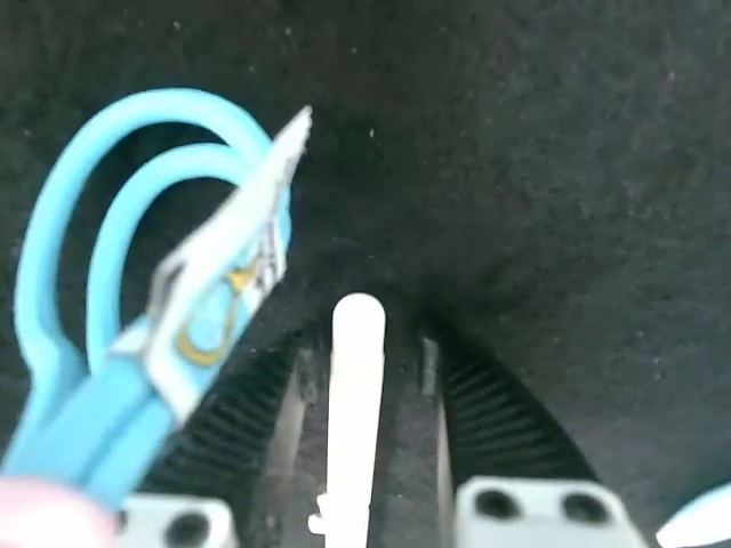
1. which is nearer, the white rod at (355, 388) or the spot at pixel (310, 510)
The white rod at (355, 388)
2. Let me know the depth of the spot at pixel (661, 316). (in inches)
4.4 inches
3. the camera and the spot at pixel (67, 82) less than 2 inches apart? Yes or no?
No
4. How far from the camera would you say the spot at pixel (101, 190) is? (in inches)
4.2 inches
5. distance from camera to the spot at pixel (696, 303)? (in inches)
4.3 inches
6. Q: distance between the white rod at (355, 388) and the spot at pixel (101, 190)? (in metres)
0.070 metres
